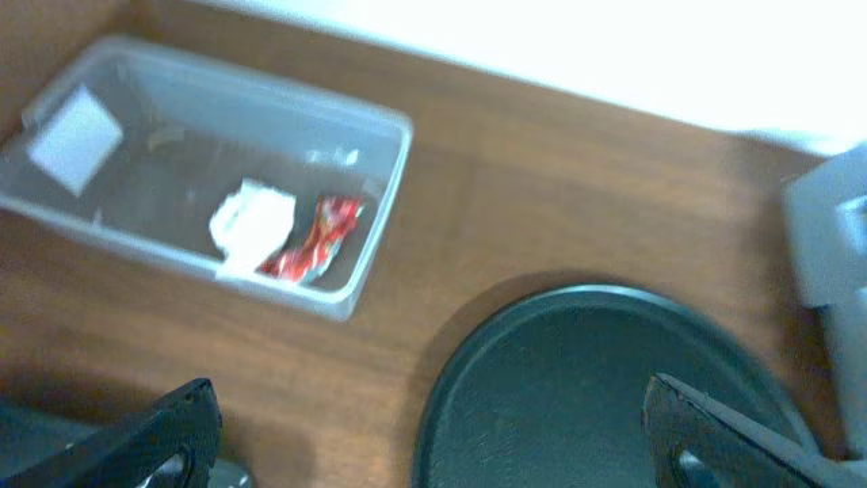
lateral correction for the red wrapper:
left
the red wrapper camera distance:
39.9 cm
